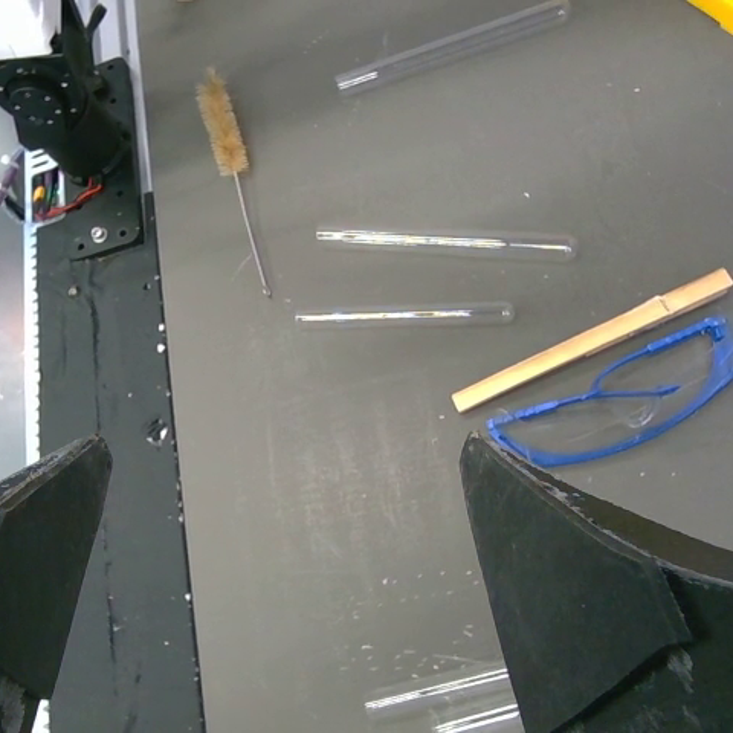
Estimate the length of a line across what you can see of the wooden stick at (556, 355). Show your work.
Physical span ≈ 17.8 cm
Edge pixels: (453, 402), (730, 277)
Apparent span = sqrt((730 - 453)^2 + (402 - 277)^2) = 304 px
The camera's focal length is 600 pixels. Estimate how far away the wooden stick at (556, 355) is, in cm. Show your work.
Depth = focal length * physical span / apparent span = 600 * 17.8 / 304 = 35.1 cm
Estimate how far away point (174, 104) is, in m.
0.531
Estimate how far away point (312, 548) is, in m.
0.397
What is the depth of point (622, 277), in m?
0.386
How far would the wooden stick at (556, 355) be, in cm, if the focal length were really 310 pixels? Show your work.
Depth = focal length * physical span / apparent span = 310 * 17.8 / 304 = 18.2 cm
